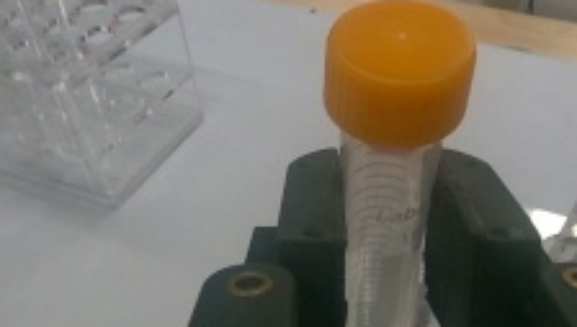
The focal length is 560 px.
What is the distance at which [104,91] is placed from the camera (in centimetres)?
29.0

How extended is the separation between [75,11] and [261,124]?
0.110m

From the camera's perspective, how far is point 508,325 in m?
0.075

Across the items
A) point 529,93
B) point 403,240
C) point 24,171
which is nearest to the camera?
point 403,240

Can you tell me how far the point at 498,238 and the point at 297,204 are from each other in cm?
3.0

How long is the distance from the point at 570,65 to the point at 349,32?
1.125 feet

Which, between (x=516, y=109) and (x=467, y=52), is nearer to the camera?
(x=467, y=52)

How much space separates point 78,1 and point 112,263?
0.137m

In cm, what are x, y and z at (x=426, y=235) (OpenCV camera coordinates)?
(2.5, 1.3, 9.7)

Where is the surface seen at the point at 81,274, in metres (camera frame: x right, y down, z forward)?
(-0.091, 0.049, 0.255)

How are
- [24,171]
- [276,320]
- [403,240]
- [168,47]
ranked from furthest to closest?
[168,47]
[24,171]
[403,240]
[276,320]

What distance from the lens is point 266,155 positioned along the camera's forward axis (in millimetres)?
310

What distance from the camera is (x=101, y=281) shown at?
9.86 inches

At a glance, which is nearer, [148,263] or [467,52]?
[467,52]

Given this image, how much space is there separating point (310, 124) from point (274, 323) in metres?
0.267

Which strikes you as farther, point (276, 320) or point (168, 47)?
point (168, 47)

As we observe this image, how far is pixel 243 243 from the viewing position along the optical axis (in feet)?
0.859

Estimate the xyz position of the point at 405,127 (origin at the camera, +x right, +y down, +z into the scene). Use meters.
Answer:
(0.015, -0.005, 0.070)

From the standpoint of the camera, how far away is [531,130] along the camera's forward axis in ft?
1.022

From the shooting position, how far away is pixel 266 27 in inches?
16.56

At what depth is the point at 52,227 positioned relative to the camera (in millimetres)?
279

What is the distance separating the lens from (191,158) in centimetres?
31.1
